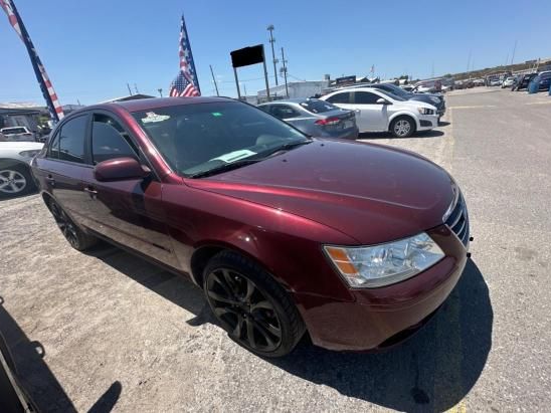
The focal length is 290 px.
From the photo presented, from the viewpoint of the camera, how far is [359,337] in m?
1.48

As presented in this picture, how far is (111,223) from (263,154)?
1.54 meters

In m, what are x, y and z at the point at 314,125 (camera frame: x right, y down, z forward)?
(0.91, -1.89, 6.68)

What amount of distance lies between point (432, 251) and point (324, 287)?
604 mm

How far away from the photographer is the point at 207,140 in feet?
7.76

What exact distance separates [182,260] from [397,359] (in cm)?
157

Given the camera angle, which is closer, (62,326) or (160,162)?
(160,162)

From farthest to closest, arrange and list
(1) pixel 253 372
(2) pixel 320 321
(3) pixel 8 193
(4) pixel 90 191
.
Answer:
(3) pixel 8 193 > (4) pixel 90 191 > (1) pixel 253 372 > (2) pixel 320 321

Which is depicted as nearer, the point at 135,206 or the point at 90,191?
the point at 135,206

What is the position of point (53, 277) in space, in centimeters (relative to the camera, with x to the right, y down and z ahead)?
(-241, 78, 329)

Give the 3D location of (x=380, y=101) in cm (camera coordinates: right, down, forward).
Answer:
(327, -324, 884)

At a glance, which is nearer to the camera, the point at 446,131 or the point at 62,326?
the point at 62,326

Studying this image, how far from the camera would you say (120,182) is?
7.67 ft

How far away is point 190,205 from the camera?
5.94ft

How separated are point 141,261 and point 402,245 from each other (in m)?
2.95

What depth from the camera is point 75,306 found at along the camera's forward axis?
277 centimetres

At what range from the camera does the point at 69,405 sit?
1.86 meters

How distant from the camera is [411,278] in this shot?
139 cm

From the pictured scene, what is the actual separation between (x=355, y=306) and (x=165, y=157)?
5.16 feet

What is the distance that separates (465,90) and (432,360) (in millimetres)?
56647

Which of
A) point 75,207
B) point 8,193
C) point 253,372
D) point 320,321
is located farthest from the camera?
point 8,193

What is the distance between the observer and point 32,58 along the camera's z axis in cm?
881

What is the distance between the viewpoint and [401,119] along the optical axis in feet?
28.2
